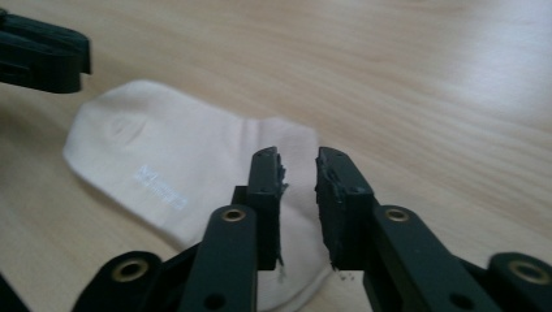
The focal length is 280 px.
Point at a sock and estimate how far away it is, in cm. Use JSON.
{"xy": [159, 148], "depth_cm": 18.9}
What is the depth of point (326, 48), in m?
0.23
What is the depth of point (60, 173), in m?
0.19
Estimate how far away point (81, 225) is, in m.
0.17
